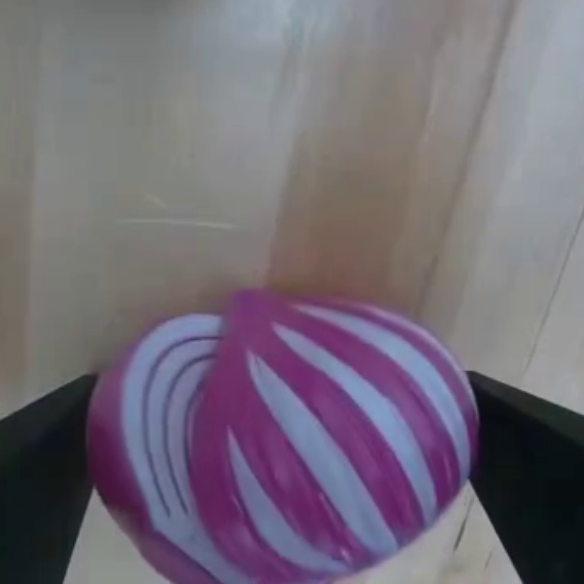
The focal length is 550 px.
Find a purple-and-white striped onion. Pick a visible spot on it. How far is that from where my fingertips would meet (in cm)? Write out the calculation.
Where the fingertips would meet: at (278, 394), depth ≈ 10.9 cm
Purple-and-white striped onion: at (278, 447), depth ≈ 7.8 cm
Forward = object depth − fingertip depth = 7.8 − 10.9 = -3.1 cm
Right of the fingertips ≈ -0.3 cm
Down from the fingertips ≈ 0.2 cm
Straight-line distance = √(forward² + right² + down²) = √((-3.1)² + (-0.3)² + 0.2²) = 3.1 cm
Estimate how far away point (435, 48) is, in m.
0.094
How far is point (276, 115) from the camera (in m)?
0.094
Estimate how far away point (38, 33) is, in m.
0.083
